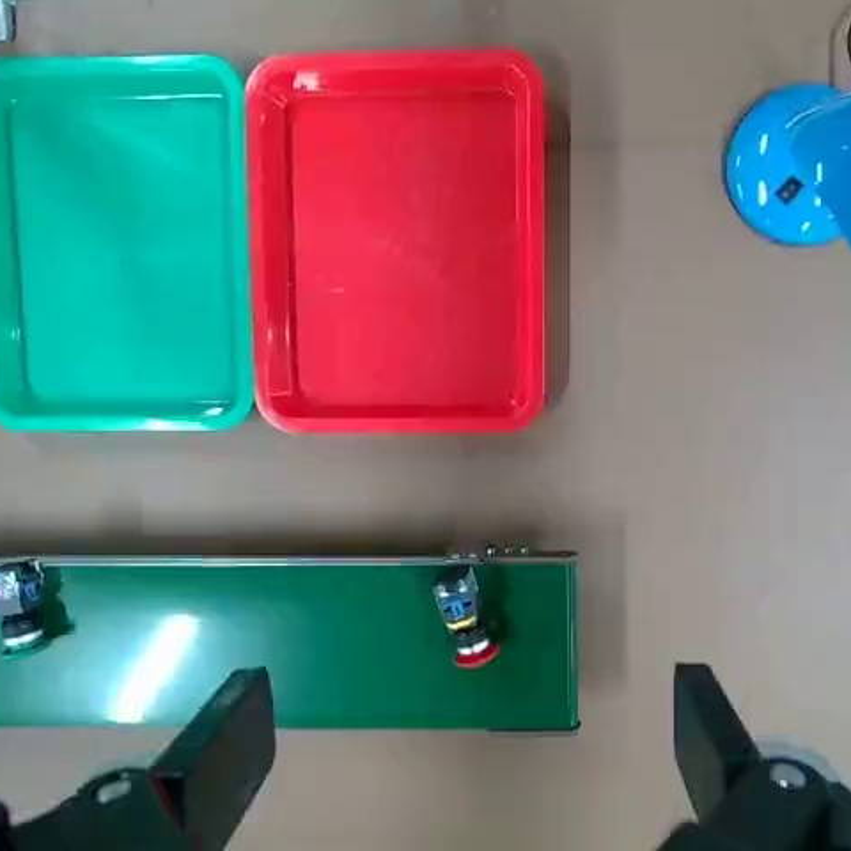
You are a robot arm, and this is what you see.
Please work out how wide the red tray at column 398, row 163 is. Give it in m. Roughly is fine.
My estimate is 0.26 m.
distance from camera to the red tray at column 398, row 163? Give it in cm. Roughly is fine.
62 cm from the camera.
